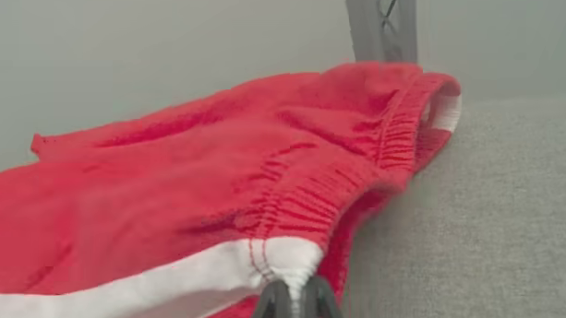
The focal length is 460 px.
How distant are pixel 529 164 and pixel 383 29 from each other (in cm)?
35.6

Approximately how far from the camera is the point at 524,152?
0.720ft

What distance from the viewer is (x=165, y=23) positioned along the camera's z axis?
1.847ft

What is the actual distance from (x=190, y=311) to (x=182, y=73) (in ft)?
1.655

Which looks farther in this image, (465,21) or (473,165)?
(465,21)

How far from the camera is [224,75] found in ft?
1.936

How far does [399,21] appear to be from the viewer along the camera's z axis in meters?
0.525

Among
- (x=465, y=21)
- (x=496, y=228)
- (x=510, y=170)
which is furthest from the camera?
(x=465, y=21)

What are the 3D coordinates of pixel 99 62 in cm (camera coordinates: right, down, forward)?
(-23.8, -12.3, 61.1)

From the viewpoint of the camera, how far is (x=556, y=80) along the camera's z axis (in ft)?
1.703

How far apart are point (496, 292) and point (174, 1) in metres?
0.490

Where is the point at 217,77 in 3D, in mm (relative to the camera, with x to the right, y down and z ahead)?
(-83, -100, 594)

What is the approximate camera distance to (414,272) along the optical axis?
0.169m

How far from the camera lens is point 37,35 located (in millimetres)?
601

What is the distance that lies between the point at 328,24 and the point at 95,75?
1.031ft

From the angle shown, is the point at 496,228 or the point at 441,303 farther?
the point at 496,228

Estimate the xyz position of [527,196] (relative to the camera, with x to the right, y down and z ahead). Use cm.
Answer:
(10.3, 1.6, 19.1)

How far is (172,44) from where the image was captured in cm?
57.8

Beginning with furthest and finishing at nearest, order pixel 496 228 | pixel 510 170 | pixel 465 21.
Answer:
pixel 465 21 → pixel 510 170 → pixel 496 228

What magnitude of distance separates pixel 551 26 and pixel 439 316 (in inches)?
17.60

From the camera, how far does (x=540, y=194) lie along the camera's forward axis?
0.625ft

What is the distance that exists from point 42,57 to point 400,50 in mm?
458
